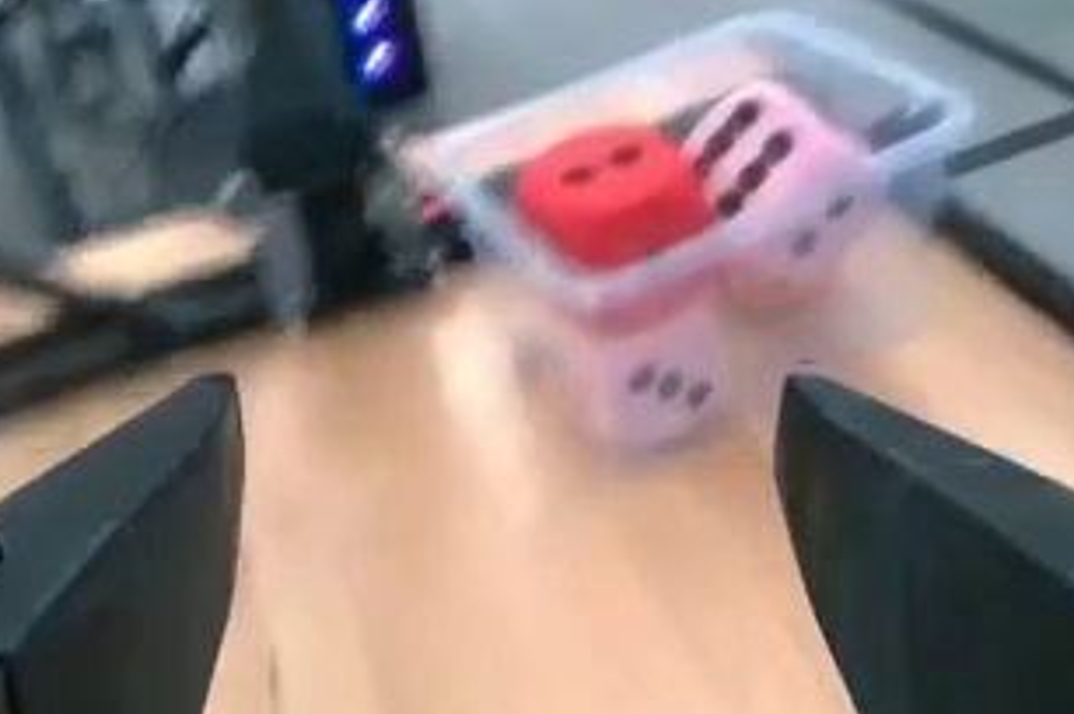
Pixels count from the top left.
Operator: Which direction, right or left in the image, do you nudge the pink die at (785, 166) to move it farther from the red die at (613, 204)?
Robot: right
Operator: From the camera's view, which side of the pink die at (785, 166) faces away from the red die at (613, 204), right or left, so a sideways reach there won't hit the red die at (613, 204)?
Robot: right
